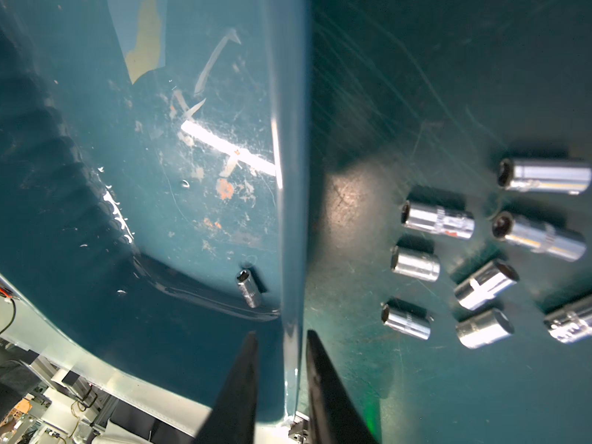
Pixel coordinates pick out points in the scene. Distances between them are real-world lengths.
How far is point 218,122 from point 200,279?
12.4cm

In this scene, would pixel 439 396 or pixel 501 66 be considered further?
pixel 439 396

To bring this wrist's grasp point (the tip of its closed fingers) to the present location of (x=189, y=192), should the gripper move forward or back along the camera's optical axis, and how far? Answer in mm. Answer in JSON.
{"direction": "forward", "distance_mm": 42}

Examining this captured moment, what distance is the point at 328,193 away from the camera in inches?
4.91

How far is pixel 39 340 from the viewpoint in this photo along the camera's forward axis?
20.44 inches

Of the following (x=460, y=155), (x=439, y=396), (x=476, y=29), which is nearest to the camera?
(x=476, y=29)

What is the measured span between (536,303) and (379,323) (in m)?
0.080

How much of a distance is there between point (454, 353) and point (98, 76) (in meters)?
0.254

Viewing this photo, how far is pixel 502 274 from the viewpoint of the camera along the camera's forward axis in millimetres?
120

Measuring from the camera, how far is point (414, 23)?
0.266ft

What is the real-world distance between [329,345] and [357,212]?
0.429 feet

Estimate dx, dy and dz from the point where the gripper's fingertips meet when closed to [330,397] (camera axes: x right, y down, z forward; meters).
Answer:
(0.017, -0.005, -0.029)

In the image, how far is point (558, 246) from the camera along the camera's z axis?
0.347 feet

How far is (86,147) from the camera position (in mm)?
136

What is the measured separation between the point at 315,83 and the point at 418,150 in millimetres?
48

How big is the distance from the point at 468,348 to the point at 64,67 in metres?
0.271

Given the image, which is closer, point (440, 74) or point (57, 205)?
point (440, 74)

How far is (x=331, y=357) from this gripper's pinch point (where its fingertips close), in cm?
14.5

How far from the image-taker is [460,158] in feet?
0.337

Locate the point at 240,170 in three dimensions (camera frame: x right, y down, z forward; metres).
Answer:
(-0.028, -0.024, 0.122)

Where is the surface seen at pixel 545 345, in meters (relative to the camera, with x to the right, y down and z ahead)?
(0.137, 0.064, 0.153)

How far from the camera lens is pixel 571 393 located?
17.3 cm

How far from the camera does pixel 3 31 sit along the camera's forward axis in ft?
0.329

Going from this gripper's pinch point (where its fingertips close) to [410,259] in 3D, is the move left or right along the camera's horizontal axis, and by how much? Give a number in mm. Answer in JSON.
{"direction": "right", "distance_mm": 62}

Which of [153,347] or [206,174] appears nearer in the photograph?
[206,174]

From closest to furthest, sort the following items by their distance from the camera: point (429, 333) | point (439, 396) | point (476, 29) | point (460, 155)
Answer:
point (476, 29)
point (460, 155)
point (429, 333)
point (439, 396)

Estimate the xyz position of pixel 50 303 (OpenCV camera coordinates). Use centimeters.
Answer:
(-15.2, 4.7, 14.2)
